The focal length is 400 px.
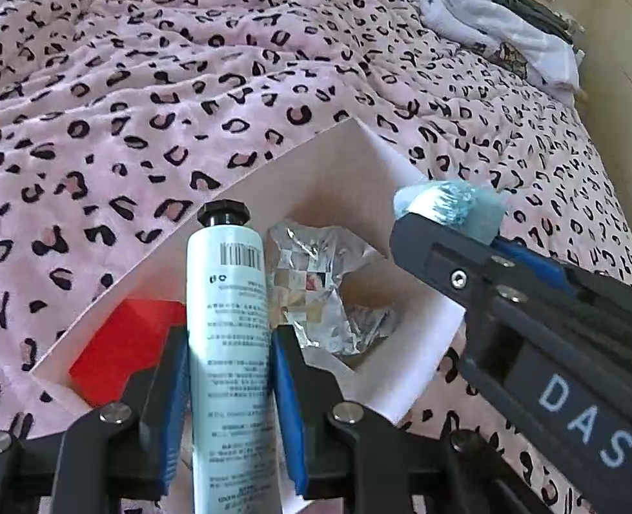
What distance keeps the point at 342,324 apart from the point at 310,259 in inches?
1.92

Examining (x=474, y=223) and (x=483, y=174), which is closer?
(x=474, y=223)

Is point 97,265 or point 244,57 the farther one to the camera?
point 244,57

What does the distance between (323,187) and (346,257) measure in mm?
49

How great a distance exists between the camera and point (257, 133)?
450 mm

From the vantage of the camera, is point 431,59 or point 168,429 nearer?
point 168,429

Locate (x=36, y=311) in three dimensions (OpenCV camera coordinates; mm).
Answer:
(-237, 51, 280)

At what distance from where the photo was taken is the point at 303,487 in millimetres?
71

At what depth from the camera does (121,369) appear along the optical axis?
148 millimetres

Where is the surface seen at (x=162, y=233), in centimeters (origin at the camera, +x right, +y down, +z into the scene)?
(-14.6, -2.2, 35.9)

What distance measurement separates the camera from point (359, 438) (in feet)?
0.250

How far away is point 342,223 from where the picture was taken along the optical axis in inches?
10.38

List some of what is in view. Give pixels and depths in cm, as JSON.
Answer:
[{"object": "sponge", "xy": [447, 206], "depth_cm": 13.0}, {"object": "white tube", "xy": [232, 371], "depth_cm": 10.6}, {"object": "red block", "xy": [124, 352], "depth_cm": 15.0}, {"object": "pink bed", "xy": [114, 113], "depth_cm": 41.3}, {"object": "white box", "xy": [372, 171], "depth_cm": 22.3}]

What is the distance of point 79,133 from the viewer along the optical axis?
15.04 inches

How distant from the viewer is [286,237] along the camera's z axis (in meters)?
0.260

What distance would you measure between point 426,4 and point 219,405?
1051 mm

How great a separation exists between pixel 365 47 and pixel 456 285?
733 mm

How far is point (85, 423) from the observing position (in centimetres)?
6.9
